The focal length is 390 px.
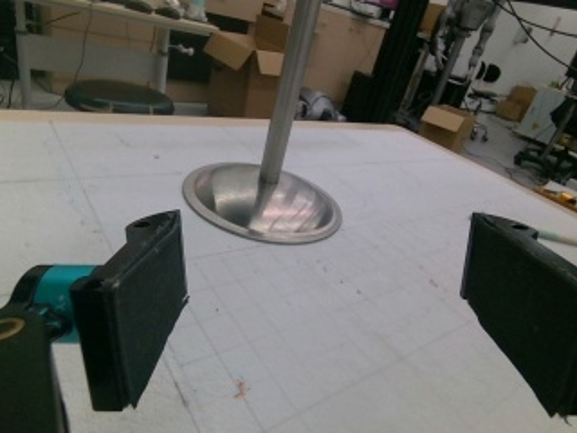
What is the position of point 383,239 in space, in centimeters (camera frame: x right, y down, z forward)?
(8.6, 2.1, 35.8)

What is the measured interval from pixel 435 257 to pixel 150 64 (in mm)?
1920

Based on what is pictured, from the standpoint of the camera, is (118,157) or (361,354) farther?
(118,157)

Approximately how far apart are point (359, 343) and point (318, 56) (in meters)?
3.026

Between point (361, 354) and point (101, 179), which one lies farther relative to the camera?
point (101, 179)

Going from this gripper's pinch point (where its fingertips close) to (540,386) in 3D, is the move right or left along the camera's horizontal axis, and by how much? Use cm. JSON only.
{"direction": "right", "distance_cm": 3.7}

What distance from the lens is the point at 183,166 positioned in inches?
15.27

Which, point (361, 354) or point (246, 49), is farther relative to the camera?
point (246, 49)

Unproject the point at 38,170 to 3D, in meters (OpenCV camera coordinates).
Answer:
(-0.205, -0.038, 0.319)

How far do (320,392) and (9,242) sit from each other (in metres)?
0.206

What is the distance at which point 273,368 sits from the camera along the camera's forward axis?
0.673 feet

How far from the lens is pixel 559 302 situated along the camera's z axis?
67 millimetres

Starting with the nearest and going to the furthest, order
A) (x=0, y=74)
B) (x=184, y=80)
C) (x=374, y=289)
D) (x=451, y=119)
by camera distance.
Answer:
(x=374, y=289)
(x=0, y=74)
(x=184, y=80)
(x=451, y=119)

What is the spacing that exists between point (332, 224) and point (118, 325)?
294 millimetres

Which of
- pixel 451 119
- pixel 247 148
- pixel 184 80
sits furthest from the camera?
pixel 451 119

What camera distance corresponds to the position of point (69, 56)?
1740 millimetres

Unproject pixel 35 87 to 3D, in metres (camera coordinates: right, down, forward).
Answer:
(-1.205, -0.613, 1.841)

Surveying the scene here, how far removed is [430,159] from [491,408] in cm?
47.2

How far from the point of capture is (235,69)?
87.57 inches

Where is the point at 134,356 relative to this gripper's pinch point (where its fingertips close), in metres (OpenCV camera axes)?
(-0.037, 0.018, -0.044)

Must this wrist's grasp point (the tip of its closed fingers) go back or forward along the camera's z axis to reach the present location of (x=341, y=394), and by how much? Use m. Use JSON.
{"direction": "forward", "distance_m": 0.088}

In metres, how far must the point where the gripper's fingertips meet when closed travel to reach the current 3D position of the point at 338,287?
0.172

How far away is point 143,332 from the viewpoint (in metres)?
0.074

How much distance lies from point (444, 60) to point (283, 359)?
12.359ft

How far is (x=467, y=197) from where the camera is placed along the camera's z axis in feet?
1.681

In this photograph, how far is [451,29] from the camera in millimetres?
3263

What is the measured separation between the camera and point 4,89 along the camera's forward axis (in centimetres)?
194.8
